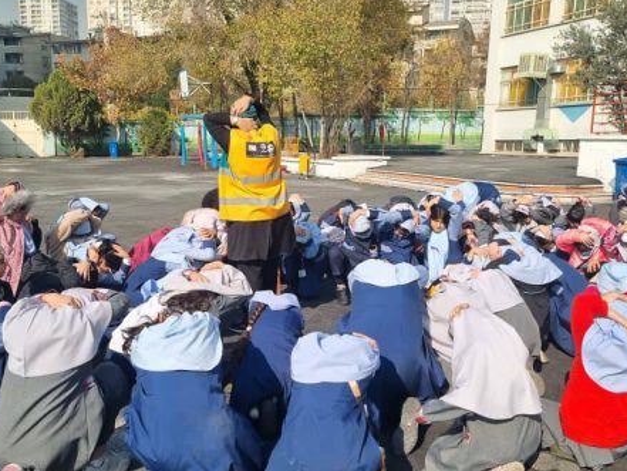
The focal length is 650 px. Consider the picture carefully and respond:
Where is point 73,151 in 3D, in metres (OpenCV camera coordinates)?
(-14.44, -5.05, 38.36)

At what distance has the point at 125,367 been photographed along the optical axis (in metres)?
3.83

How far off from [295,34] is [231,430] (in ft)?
63.5

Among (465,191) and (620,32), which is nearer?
(465,191)

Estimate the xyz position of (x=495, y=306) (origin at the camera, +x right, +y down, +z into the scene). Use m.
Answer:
(1.18, 0.46, 4.29)

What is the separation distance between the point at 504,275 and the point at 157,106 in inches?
1679

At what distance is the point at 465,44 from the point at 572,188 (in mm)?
46929

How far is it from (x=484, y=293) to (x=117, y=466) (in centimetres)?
251

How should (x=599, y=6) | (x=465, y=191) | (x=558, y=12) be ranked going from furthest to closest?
1. (x=558, y=12)
2. (x=599, y=6)
3. (x=465, y=191)

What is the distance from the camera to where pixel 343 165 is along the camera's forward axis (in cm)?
2254

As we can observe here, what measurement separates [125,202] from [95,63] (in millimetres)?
29271

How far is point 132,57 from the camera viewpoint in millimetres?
34767

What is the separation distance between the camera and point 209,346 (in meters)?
2.98

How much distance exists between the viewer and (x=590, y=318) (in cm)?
342

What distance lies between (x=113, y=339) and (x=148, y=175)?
20.6 m

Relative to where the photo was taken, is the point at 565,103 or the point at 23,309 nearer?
the point at 23,309

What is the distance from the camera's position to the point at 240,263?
207 inches

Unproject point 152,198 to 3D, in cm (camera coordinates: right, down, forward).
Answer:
(-396, -91, 1581)

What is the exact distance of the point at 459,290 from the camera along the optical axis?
3925mm

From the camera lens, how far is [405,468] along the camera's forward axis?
348 cm

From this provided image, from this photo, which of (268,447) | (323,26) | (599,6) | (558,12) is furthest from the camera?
(558,12)

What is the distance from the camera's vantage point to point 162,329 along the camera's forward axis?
118 inches

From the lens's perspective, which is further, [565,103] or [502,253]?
[565,103]
